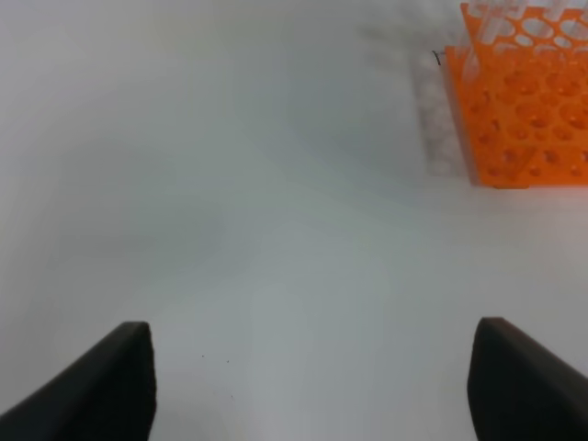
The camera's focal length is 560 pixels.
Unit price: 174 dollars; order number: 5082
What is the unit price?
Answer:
174 dollars
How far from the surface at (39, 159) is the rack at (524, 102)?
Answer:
Straight line: 374 mm.
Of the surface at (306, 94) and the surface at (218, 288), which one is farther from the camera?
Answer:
The more distant is the surface at (306, 94).
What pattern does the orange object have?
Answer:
It has rows of round holes across it.
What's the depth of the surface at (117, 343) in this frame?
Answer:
Looks like 108 mm.
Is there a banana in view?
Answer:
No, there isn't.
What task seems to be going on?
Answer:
Possibly reaching for the orange rack
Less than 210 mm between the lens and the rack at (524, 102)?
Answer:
No.
